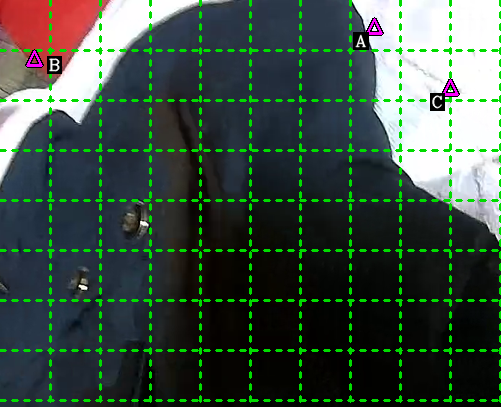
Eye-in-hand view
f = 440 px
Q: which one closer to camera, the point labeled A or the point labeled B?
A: The point labeled A
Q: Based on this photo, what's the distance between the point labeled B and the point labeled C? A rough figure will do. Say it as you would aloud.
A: Sixty-seven centimetres
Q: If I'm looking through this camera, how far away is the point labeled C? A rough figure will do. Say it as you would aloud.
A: Thirteen centimetres
